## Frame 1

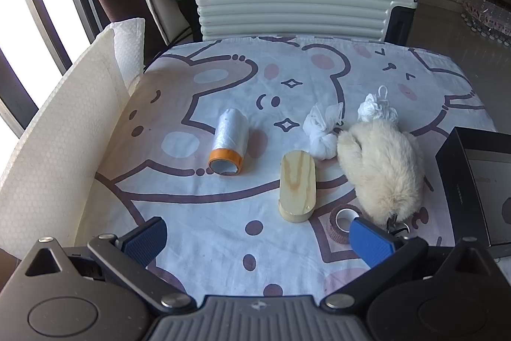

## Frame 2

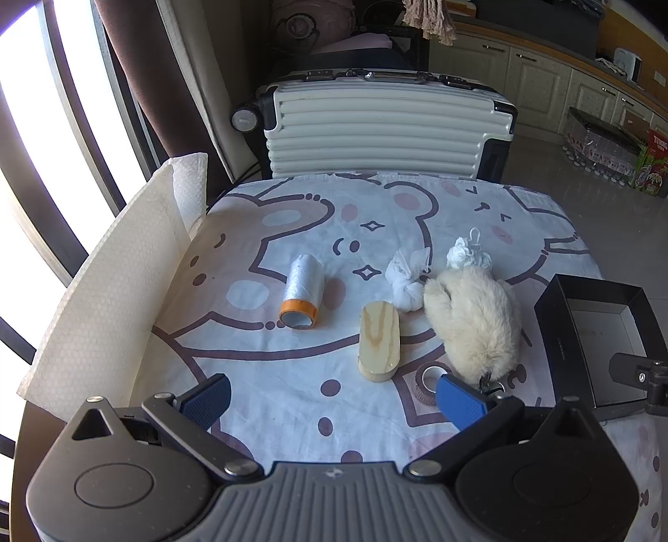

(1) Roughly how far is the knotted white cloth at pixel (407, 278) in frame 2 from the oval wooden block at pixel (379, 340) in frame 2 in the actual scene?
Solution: 3.5 inches
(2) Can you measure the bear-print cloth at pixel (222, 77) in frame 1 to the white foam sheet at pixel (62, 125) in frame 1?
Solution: 11.8 inches
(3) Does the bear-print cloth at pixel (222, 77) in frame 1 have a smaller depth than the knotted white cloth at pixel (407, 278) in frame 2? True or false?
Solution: False
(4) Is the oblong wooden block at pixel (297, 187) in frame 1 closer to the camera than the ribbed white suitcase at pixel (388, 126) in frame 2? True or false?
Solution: True
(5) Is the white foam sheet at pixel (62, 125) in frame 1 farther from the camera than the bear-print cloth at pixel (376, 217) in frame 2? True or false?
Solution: False
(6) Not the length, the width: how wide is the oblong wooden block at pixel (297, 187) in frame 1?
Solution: 1.8 inches
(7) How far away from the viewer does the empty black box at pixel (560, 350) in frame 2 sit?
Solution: 11.6 inches
